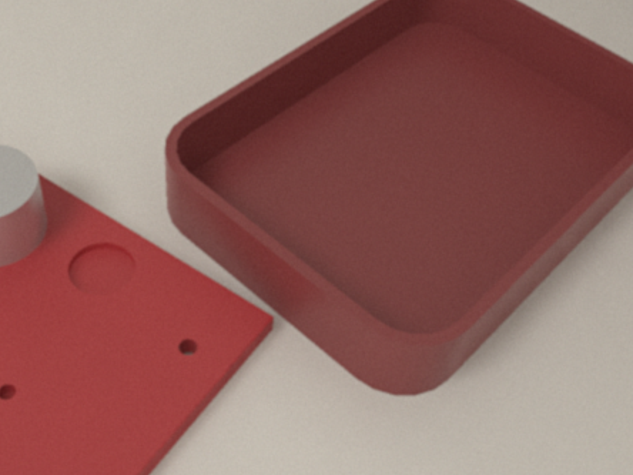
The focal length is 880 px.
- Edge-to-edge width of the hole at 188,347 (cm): 0.7
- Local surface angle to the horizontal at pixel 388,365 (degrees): 90
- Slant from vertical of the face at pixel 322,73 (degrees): 0
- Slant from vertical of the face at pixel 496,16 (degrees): 0
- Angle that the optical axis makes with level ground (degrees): 50
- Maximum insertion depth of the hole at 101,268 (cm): 0.4
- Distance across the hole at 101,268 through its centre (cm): 2.5
